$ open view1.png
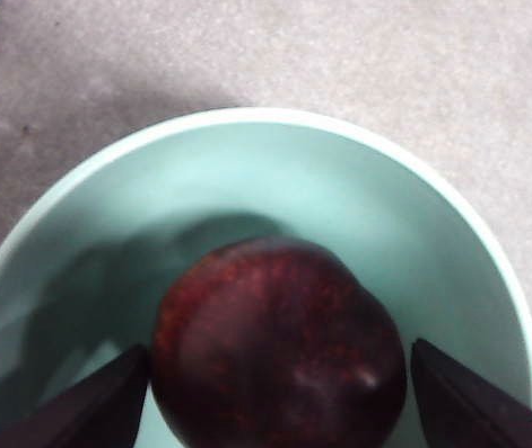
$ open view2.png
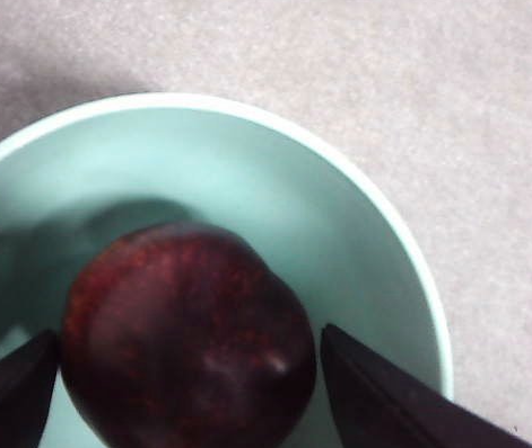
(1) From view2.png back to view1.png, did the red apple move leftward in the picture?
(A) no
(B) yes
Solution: A
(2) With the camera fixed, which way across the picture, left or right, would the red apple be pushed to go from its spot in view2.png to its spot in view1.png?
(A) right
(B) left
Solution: A
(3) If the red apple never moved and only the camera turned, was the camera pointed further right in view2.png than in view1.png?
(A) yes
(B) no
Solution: A
